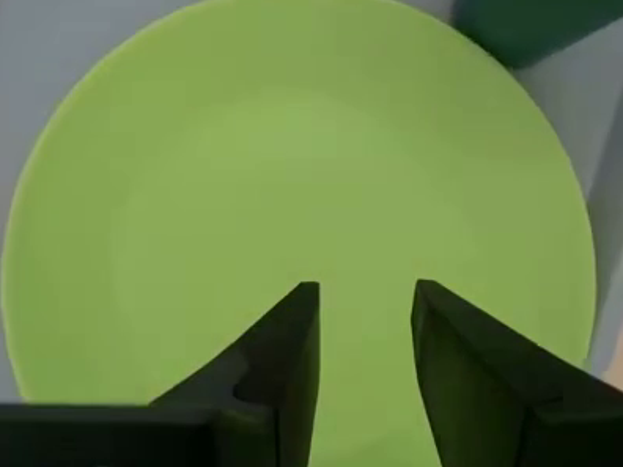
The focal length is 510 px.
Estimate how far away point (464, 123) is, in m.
0.221
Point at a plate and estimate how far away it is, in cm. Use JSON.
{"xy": [298, 167], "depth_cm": 22.7}
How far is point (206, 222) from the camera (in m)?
0.225
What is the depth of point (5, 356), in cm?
22.4
